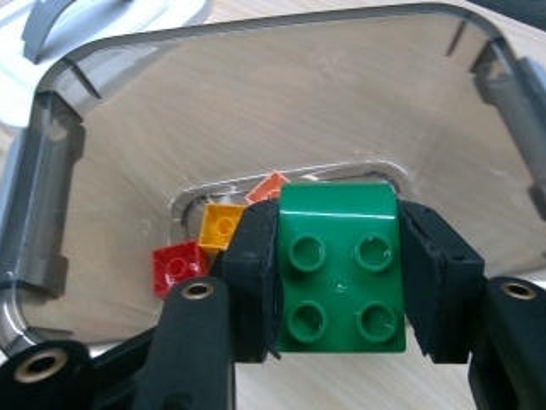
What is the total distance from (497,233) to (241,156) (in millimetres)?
190

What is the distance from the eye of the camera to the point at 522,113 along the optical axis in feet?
0.56

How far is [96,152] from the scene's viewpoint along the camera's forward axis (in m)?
0.22

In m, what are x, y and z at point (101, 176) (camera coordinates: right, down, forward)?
(-0.099, -0.016, 0.223)

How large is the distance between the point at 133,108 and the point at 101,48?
0.04 m

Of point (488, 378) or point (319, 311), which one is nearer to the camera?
point (488, 378)

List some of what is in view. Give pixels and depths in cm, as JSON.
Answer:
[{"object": "green brick", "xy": [340, 265], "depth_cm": 9.2}]

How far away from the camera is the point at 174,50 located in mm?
208

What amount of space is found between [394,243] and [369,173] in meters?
0.22

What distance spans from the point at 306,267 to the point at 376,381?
0.592 ft

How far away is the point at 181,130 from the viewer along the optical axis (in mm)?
263

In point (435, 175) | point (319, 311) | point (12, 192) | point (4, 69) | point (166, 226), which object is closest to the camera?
point (319, 311)

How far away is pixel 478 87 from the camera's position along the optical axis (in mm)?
200

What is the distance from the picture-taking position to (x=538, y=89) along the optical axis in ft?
0.58

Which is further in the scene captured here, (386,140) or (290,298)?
(386,140)

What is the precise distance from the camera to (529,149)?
166 mm

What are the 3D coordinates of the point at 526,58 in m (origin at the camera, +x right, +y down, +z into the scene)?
(0.137, -0.079, 0.188)

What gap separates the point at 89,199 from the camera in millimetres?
208
